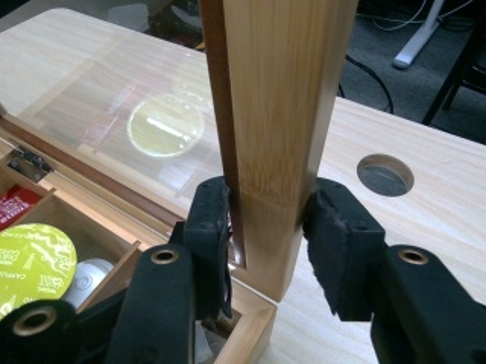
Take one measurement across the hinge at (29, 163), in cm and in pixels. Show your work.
Real size ≈ 1.5 cm
Edge pixels: (23, 175), (35, 154)
Size in pixels = √((35 - 23)² + (175 - 154)²) = 24 px
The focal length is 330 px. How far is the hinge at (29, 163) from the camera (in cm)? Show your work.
Depth = focal length · real size / size in pixels = 330 · 1.5 / 24 = 20.6 cm
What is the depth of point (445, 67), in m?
1.455
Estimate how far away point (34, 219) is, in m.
0.195
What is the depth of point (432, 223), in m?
0.266
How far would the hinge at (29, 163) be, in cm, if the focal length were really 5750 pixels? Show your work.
Depth = focal length · real size / size in pixels = 5750 · 1.5 / 24 = 359.4 cm
